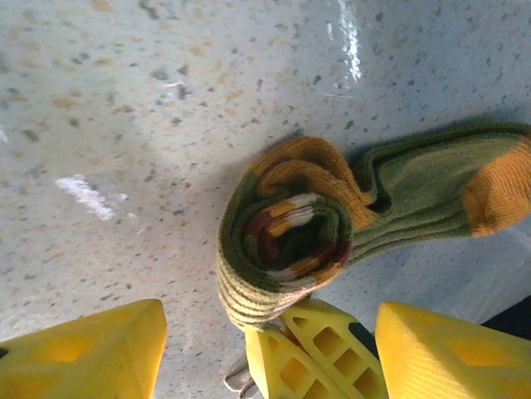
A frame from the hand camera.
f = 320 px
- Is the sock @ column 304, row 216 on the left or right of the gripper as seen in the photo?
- Right
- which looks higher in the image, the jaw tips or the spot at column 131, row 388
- The jaw tips
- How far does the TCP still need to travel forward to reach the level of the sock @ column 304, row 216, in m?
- About 0.033 meters
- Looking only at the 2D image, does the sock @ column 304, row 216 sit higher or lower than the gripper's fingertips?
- Higher
